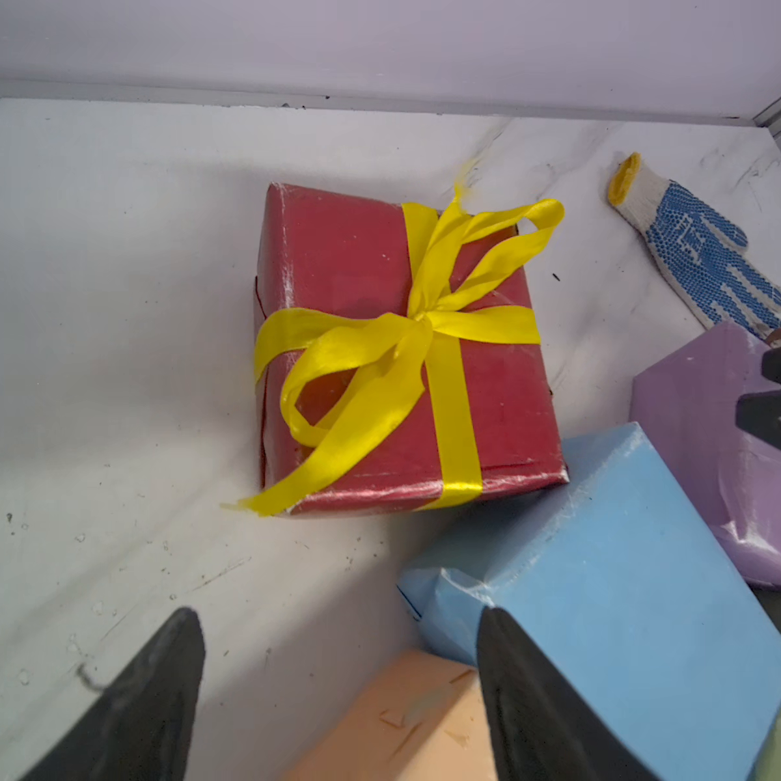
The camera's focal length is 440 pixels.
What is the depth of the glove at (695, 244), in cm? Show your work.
True size ≈ 20.6 cm
Edges: (626, 159), (769, 336)
Size in pixels = sqrt((769 - 626)^2 + (336 - 159)^2) = 228 px
Depth = focal length * true size / size in pixels = 440 * 20.6 / 228 = 39.8 cm
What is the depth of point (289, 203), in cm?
19.6
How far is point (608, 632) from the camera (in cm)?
18.2
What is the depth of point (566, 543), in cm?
18.7
